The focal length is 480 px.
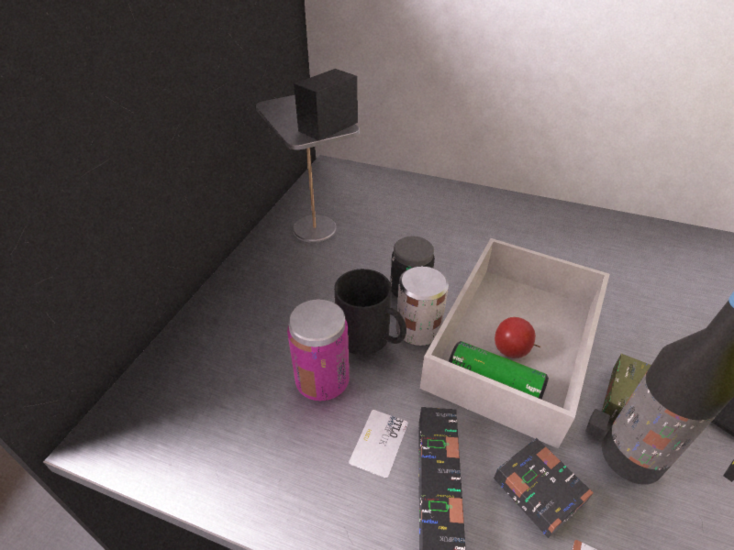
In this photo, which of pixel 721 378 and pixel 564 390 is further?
pixel 564 390

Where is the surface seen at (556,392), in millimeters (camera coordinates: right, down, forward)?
(276, 172, 705)

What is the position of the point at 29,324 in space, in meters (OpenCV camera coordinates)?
(-0.406, 0.060, 0.583)

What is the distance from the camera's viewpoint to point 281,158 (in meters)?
1.083

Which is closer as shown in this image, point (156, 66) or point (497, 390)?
point (497, 390)

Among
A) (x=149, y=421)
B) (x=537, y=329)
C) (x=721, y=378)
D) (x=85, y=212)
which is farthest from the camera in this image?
(x=537, y=329)

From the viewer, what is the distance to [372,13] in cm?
97.1

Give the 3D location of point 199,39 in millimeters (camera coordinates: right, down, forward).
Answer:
(-258, -362, 744)

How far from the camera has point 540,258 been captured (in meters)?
0.826

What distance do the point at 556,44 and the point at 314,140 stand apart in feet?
1.639

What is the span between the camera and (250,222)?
1.019 m

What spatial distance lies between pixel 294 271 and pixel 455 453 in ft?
1.483

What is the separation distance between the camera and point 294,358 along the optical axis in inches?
25.48

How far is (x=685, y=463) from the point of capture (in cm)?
62.9

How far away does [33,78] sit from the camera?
517mm

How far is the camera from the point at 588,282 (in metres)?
0.810

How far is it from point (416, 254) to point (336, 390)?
0.256 m

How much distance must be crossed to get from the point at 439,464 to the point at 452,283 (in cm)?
37.1

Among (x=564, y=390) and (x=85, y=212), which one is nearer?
(x=85, y=212)

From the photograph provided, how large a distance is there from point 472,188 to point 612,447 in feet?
2.168

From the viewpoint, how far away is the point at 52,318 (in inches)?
24.07

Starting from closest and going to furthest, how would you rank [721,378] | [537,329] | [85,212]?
[721,378], [85,212], [537,329]

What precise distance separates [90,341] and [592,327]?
716 millimetres
